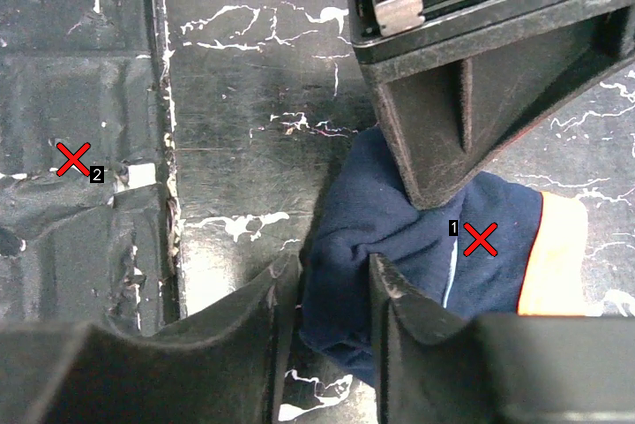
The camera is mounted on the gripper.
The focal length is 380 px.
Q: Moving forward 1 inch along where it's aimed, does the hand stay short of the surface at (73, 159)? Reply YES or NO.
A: YES
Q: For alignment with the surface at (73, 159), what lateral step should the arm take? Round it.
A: It comes to 4 inches to the left.
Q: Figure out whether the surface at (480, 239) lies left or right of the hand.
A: Right, that's it.
